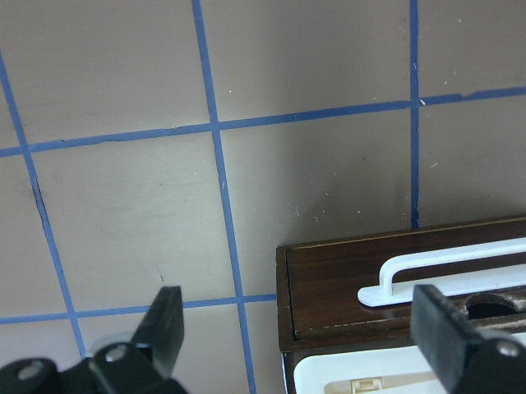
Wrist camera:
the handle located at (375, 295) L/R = Right
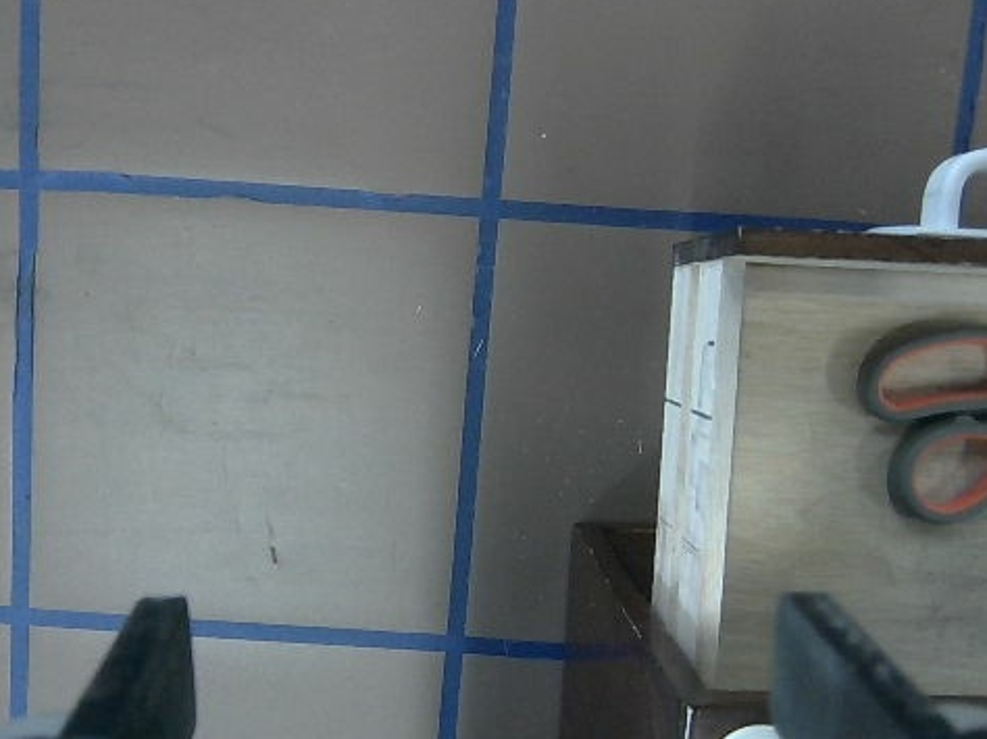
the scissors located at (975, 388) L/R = Right
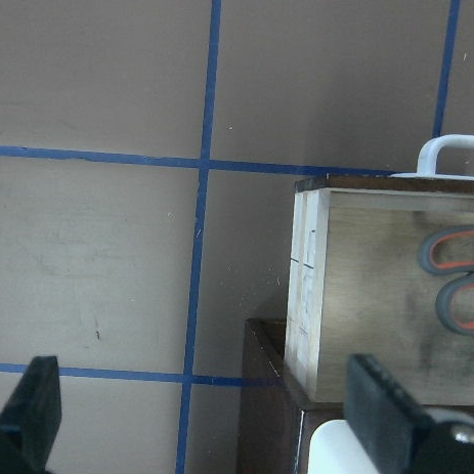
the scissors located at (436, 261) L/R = Right
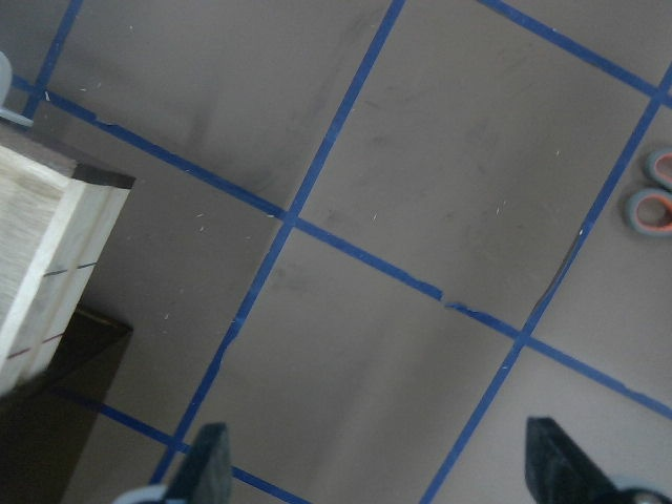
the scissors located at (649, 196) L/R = Right
